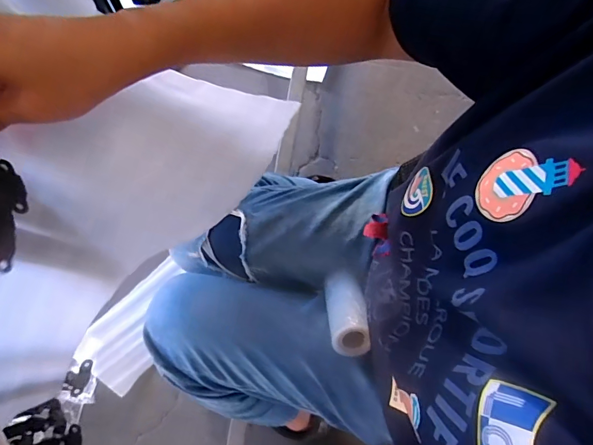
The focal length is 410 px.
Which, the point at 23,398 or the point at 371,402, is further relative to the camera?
the point at 371,402

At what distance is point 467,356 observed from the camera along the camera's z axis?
9.32 inches

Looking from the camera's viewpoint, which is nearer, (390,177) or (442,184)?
(442,184)

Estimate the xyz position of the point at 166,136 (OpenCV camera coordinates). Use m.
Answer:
(-0.092, -0.061, 0.288)

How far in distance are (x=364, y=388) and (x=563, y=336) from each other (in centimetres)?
32.2

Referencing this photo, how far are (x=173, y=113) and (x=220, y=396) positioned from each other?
345mm

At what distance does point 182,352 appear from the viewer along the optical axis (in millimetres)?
448

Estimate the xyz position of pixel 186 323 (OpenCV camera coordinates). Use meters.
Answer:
(-0.120, 0.109, 0.440)

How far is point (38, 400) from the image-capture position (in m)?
0.319

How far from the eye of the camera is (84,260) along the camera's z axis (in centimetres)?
32.1

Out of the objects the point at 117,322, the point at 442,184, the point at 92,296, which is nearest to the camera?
the point at 442,184

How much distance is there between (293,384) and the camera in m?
0.459

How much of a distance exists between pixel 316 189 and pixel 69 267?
0.295 meters

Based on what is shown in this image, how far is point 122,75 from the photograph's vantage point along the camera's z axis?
0.759 ft

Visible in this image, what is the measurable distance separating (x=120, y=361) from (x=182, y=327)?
0.456 metres

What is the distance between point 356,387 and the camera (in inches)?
18.21

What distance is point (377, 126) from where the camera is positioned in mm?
954

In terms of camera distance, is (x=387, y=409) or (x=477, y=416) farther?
(x=387, y=409)

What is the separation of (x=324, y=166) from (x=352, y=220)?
46.8cm

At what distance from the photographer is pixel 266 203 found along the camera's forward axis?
1.597 feet

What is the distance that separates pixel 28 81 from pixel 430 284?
0.275 metres

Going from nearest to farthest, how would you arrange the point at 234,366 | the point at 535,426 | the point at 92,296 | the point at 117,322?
the point at 535,426 → the point at 92,296 → the point at 234,366 → the point at 117,322

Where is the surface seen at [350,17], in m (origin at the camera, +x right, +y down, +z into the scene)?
(0.038, -0.142, 0.281)
